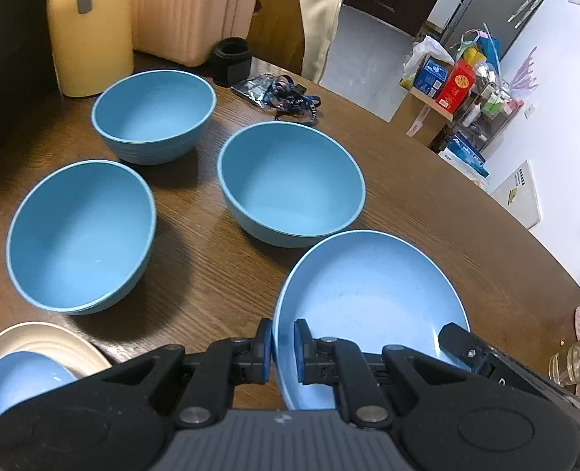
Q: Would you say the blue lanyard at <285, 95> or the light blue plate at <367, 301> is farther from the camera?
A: the blue lanyard
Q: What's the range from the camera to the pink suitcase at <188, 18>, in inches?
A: 14.2 in
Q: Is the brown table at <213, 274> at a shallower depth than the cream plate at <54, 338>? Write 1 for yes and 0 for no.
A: 0
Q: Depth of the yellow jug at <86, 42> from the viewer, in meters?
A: 0.295 m
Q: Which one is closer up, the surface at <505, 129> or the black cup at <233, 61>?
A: the black cup at <233, 61>
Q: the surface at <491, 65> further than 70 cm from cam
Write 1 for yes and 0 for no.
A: 1
